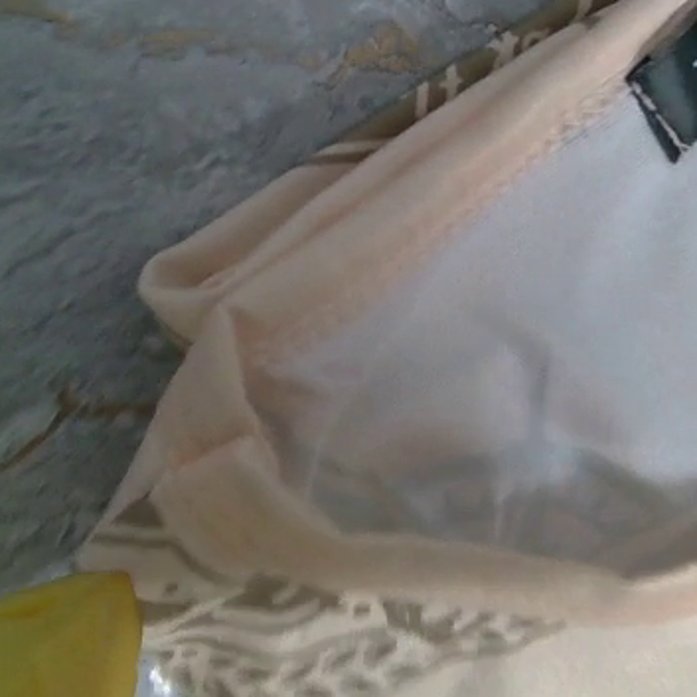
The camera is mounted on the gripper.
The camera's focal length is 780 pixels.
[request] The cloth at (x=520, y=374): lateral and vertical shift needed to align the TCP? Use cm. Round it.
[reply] Right: 1 centimetre; up: 2 centimetres.
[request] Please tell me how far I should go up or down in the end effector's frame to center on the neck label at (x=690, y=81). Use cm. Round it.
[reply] You'd move 5 centimetres up.
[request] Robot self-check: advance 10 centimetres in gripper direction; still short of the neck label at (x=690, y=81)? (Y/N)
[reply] N.
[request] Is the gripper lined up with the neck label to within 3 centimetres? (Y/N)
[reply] N.
